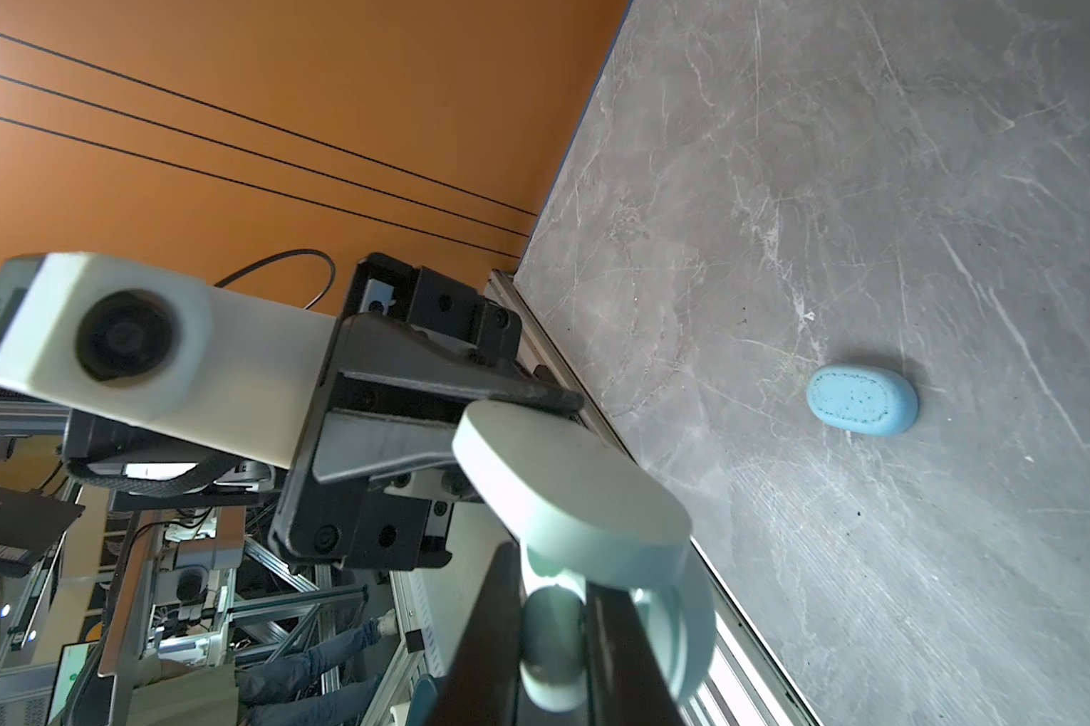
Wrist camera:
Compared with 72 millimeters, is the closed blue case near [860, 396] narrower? Yep.
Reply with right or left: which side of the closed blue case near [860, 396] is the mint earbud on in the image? left
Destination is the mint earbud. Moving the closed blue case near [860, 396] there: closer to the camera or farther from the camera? closer
